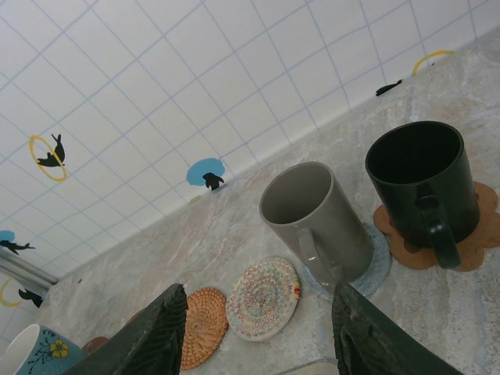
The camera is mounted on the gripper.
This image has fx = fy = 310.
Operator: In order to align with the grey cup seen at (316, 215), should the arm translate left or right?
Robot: That's right.
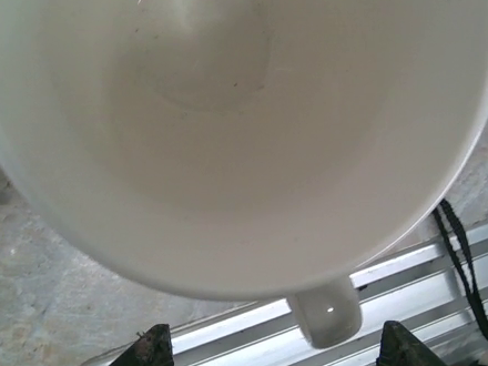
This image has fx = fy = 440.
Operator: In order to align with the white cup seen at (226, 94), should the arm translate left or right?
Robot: That's left.
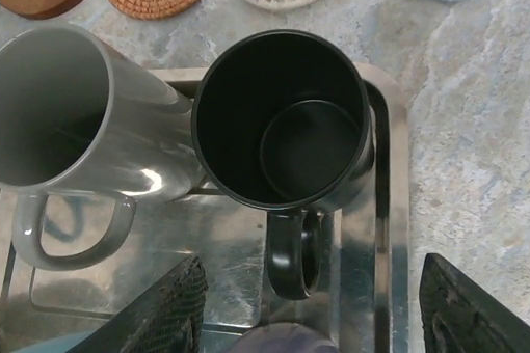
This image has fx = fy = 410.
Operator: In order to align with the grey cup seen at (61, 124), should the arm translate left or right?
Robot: That's left.
